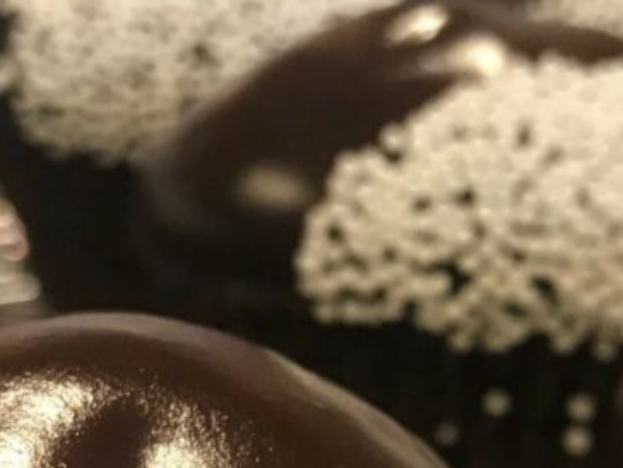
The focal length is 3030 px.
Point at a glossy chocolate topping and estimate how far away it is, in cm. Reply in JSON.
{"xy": [324, 120], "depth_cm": 31.7}
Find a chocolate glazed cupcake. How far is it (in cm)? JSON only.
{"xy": [459, 225], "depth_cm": 30.6}
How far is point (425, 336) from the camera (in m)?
0.311
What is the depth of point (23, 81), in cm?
36.7
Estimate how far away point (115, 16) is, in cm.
35.9
